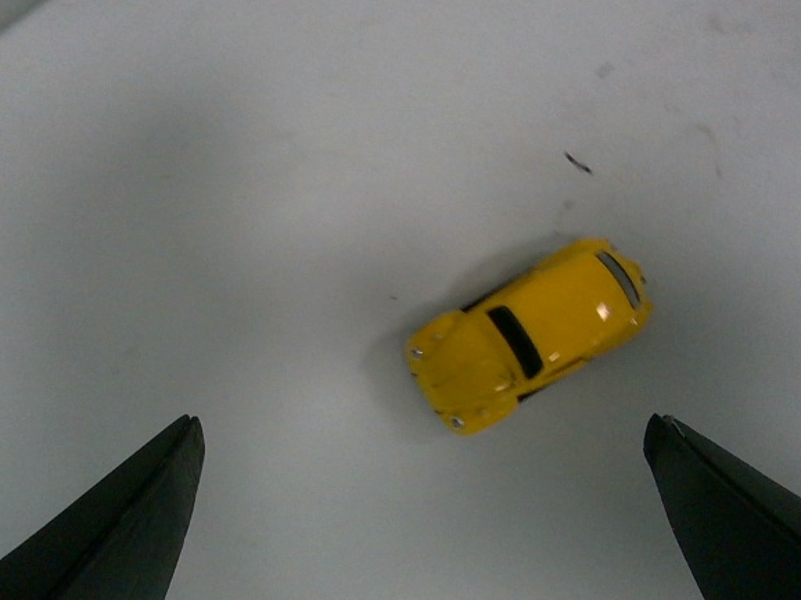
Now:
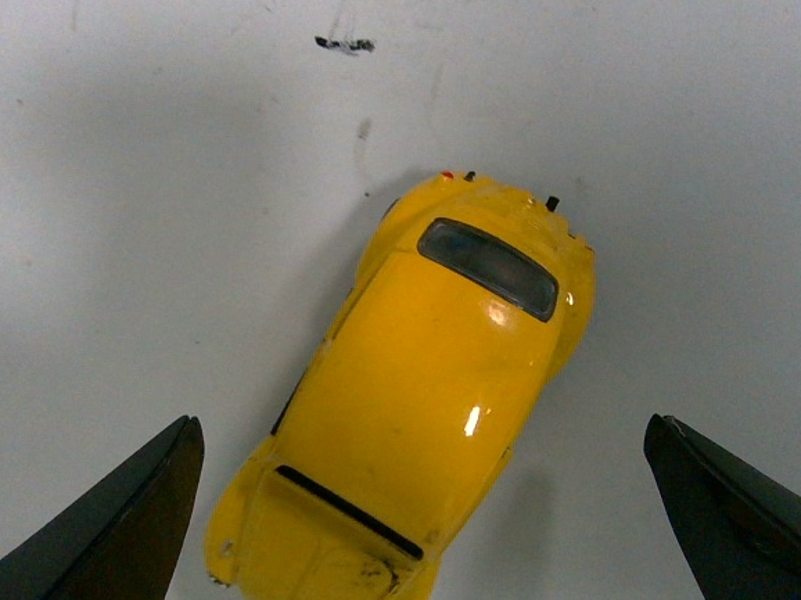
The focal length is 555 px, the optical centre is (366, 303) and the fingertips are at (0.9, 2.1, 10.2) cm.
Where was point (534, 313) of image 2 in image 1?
[631, 303]
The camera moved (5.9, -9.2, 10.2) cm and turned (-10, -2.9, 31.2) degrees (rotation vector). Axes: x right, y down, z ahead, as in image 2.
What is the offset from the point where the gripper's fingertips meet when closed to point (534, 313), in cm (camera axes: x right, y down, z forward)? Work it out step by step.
In image 1: (631, 303)
Lens distortion: small
With the camera's turn undone = (631, 303) rotated by (10, 2.9, -31.2) degrees = (608, 53)
Parallax in y = 53 - 313 = -260 px
Pixels from centre = 53 - 303 = -250 px
Depth = (focal length * move down - pixels from centre * move ahead) / parallax = (555 * (-9.2) - (-250) * 10.2) / (-260) = (-5106 - (-2550)) / (-260) = -2556 / (-260) = 9.8 cm
Right of the camera = (x - centre x) * depth / focal length = (534 - 366) * 9.8 / 555 = 3.0 cm
Down from the camera = (y - centre y) * depth / focal length = (313 - 303) * 9.8 / 555 = 0.2 cm
Offset = (right, down, depth) - fingertips = (3.0, 0.2, 9.8) - (0.9, 2.1, 10.2) = (2.1, -1.9, -0.4) cm
Between the fingers? no
